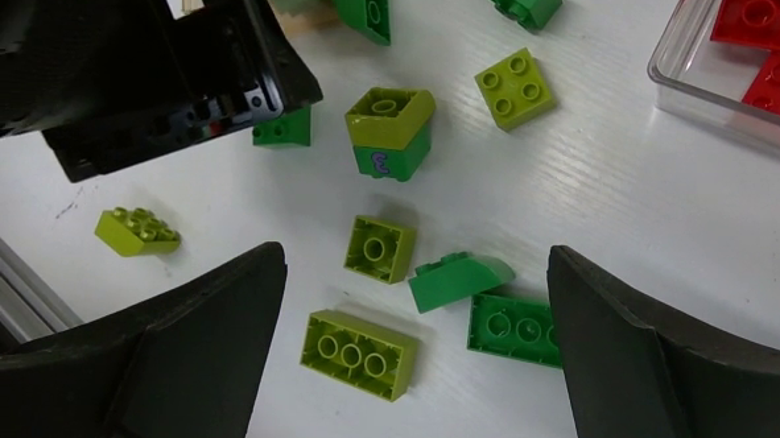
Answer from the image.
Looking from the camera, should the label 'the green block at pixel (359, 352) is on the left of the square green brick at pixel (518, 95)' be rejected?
no
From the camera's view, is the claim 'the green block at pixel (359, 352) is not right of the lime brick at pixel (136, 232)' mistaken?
yes
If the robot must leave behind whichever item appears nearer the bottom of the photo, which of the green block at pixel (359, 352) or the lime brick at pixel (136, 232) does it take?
the lime brick
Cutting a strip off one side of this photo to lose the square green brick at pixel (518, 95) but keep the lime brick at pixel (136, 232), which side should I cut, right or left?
right
